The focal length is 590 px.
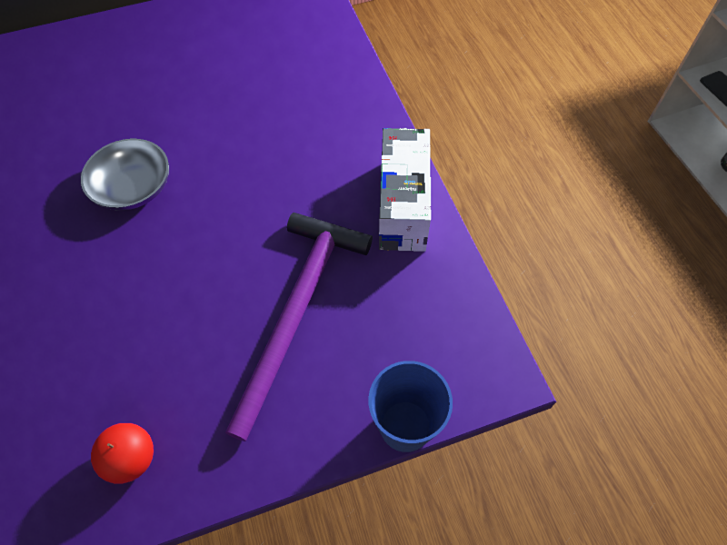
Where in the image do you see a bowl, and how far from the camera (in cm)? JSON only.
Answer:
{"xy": [125, 174], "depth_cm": 84.2}

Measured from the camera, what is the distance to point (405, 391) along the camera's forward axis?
654 mm

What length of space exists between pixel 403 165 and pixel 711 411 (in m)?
1.030

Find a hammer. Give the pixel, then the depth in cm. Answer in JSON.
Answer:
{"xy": [293, 312], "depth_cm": 71.1}

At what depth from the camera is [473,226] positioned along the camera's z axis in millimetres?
1577

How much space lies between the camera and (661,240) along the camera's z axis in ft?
5.084

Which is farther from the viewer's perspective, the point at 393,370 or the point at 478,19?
the point at 478,19

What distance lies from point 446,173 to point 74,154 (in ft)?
3.399

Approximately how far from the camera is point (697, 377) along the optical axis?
4.493 feet

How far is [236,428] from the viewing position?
645 mm

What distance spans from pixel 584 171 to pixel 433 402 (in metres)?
1.236

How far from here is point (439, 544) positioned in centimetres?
120.6

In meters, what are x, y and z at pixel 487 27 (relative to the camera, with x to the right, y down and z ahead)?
(0.408, -0.805, 1.953)

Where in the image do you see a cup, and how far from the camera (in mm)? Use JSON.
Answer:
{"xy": [410, 404], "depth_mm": 677}

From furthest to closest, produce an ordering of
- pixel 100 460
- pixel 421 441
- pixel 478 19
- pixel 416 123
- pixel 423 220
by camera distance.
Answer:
pixel 478 19 > pixel 416 123 > pixel 423 220 > pixel 100 460 > pixel 421 441

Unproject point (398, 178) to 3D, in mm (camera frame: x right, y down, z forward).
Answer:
(44, -118, 745)

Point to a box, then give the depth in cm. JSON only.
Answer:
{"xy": [404, 190], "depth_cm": 73.6}

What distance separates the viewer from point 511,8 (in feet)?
6.553

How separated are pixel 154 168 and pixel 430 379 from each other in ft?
1.651

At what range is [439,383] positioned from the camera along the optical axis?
0.603m

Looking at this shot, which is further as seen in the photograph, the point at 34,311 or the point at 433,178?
the point at 433,178
